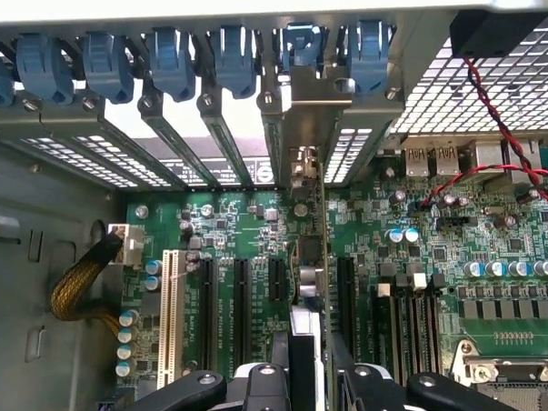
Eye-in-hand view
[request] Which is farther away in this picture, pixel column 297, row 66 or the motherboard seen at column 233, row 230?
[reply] motherboard seen at column 233, row 230
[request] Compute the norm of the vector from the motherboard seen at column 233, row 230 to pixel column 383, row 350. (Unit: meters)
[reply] 0.113
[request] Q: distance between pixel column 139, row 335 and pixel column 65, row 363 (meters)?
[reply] 0.042
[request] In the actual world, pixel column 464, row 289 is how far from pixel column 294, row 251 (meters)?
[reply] 0.103
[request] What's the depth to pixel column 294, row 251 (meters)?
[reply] 0.216
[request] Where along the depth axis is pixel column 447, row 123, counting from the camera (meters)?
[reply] 0.178
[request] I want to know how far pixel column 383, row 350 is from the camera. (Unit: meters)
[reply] 0.203
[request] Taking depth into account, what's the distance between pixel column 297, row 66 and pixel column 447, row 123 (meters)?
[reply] 0.101
